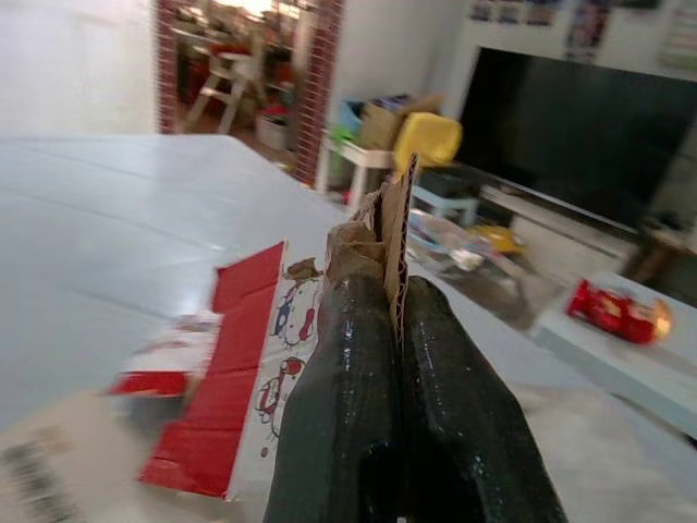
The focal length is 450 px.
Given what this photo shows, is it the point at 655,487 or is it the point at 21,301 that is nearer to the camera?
the point at 655,487

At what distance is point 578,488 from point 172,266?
0.324m

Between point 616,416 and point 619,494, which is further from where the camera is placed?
point 616,416

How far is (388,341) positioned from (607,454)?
0.258 metres

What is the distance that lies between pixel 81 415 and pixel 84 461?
0.031 metres

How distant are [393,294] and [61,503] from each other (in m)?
0.184

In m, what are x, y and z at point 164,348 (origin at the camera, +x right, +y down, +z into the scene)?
(-0.109, 0.050, 0.258)

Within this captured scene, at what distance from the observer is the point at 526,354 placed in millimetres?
337

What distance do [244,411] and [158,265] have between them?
0.801ft

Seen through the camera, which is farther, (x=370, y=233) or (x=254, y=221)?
(x=254, y=221)

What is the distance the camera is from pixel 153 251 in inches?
15.23

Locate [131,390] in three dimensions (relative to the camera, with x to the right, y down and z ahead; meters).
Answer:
(-0.108, 0.063, 0.216)

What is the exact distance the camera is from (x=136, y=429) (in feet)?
0.676

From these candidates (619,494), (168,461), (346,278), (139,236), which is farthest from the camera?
(139,236)

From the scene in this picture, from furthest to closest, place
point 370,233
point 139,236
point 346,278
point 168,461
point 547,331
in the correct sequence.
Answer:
1. point 547,331
2. point 139,236
3. point 168,461
4. point 370,233
5. point 346,278

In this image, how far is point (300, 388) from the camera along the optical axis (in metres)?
0.067

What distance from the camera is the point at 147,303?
318 mm

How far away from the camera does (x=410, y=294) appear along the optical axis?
0.267 ft

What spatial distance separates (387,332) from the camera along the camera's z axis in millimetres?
72

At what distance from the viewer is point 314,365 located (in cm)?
6.7

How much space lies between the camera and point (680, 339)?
94.8 cm

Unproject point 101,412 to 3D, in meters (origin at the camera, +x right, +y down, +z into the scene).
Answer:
(-0.123, 0.074, 0.218)

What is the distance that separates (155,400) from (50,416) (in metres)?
0.051
